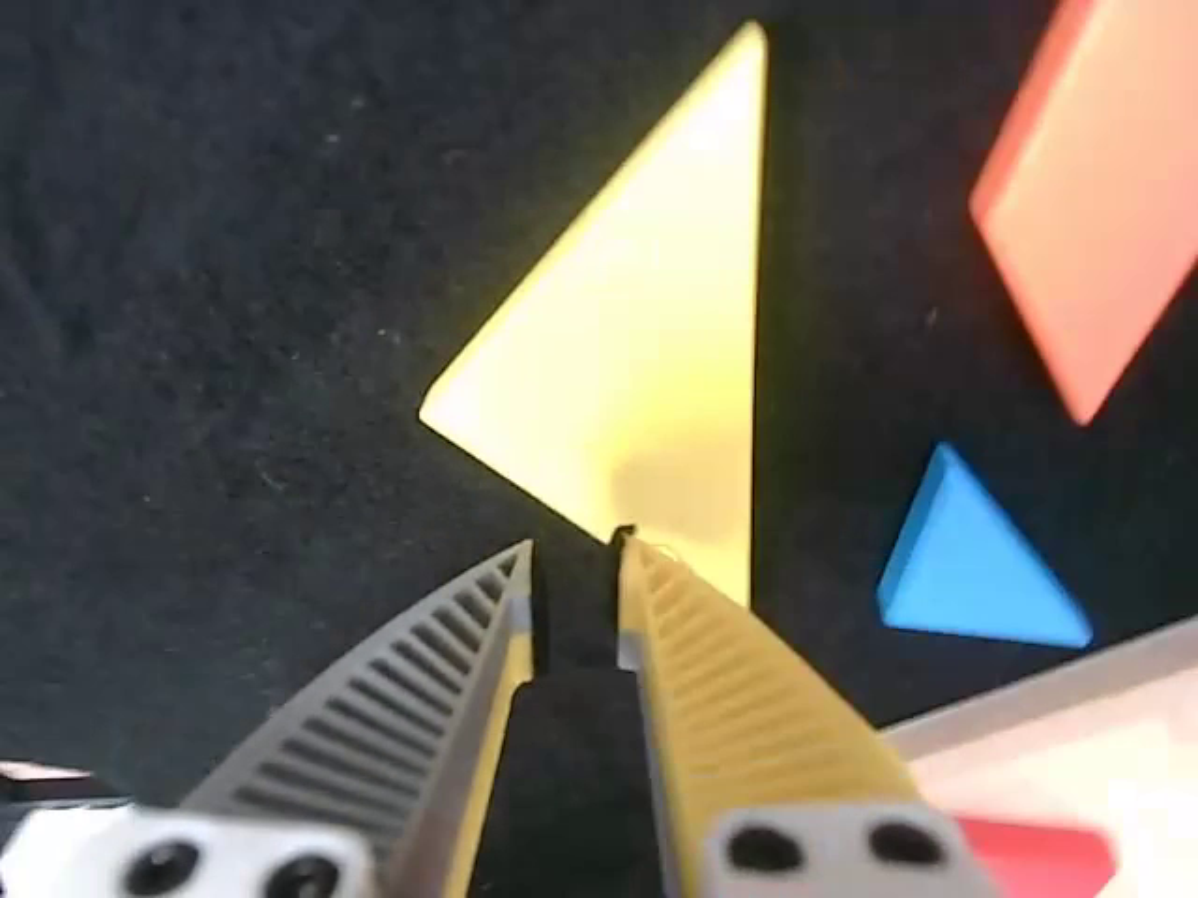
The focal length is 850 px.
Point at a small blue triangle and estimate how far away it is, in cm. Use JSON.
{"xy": [974, 571], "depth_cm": 14.0}
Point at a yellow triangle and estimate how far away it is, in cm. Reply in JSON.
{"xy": [637, 375], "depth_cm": 12.5}
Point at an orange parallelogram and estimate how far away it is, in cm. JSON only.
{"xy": [1095, 208], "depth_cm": 10.3}
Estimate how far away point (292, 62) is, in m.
0.10
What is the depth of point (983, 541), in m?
0.14
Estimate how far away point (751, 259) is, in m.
0.11
